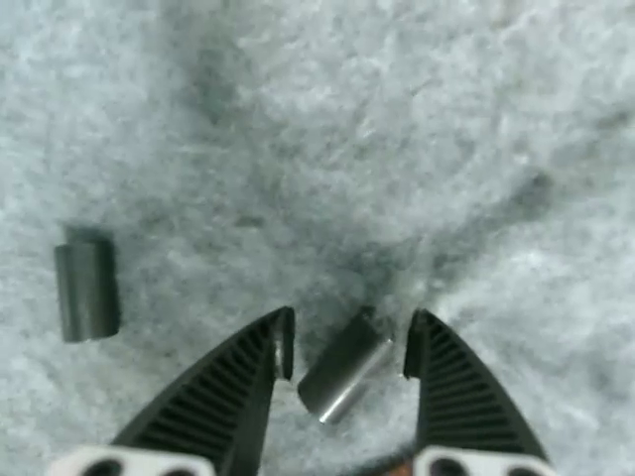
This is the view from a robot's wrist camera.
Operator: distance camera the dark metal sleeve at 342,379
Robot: Depth: 13.1 cm.
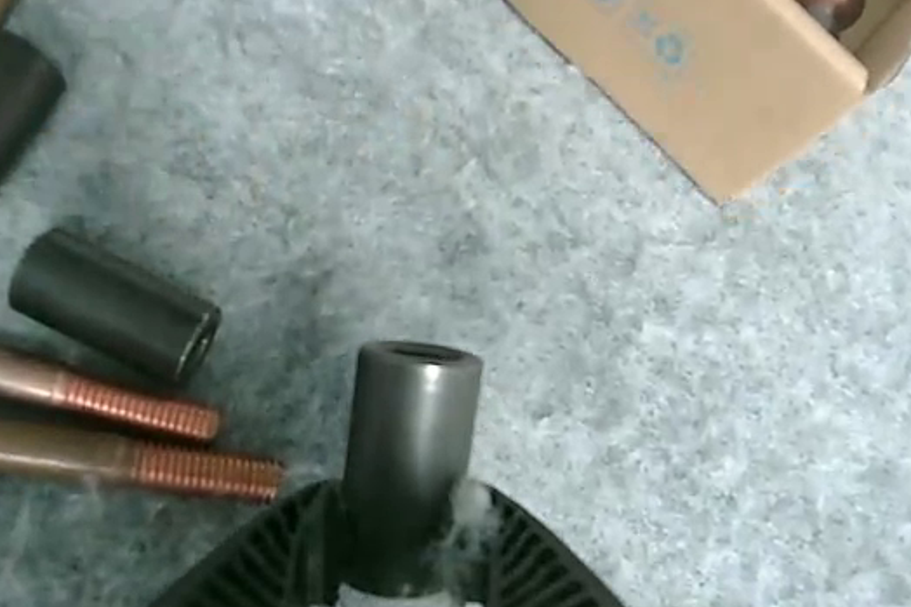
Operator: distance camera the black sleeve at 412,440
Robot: Depth: 11.2 cm.
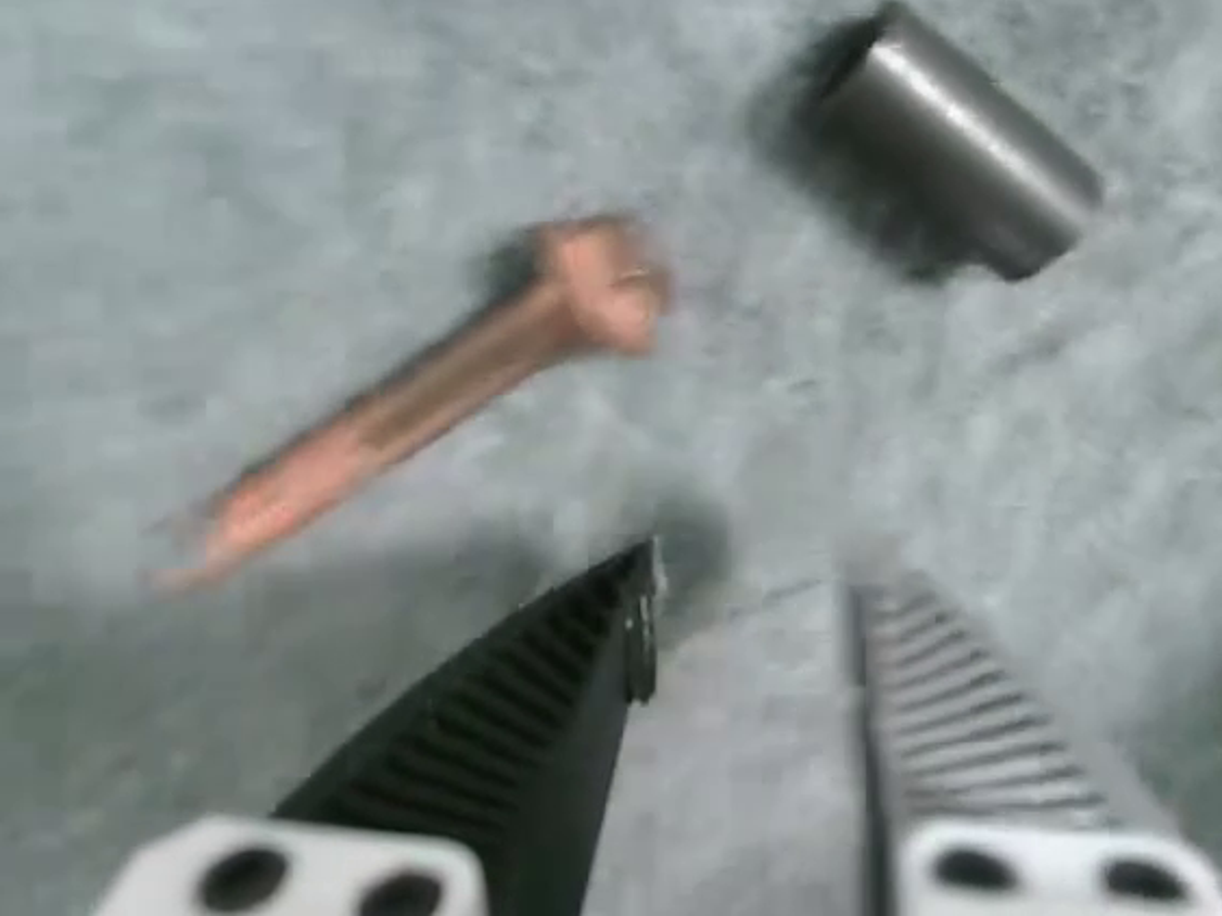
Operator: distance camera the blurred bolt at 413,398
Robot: Depth: 12.8 cm.
